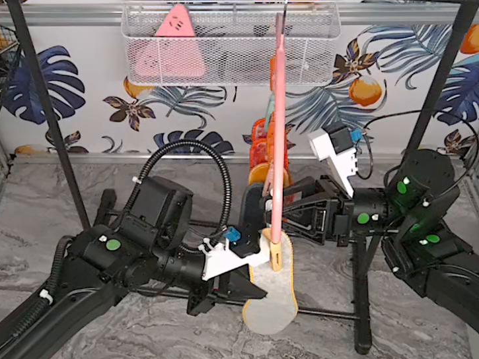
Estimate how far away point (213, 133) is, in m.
1.219
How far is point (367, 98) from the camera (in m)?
1.141
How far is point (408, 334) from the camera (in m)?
0.948
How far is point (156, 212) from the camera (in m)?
0.584
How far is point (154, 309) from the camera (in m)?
0.981
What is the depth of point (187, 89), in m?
1.132
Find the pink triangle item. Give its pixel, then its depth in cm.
(173, 53), 88.9 cm
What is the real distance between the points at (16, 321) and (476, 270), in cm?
49.8
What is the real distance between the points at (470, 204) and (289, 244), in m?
0.724
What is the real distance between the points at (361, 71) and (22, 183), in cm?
83.0
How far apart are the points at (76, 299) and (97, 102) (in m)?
0.754
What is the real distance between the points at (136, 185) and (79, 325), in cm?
18.0
